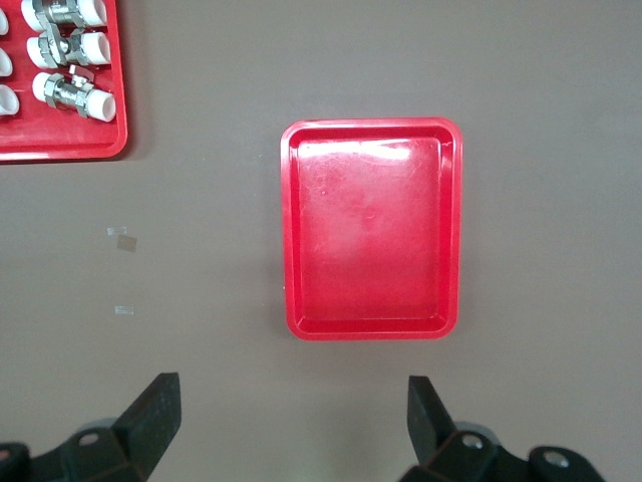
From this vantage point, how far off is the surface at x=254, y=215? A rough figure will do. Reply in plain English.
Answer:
About 61 cm from the camera.
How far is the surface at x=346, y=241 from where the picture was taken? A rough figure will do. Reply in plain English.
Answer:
It's about 61 cm away.
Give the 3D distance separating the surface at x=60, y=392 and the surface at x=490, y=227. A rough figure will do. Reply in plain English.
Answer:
They're about 77 cm apart.
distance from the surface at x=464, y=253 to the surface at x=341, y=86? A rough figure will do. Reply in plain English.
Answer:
I'd say 32 cm.
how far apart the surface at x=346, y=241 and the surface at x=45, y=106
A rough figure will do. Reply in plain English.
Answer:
Approximately 51 cm.
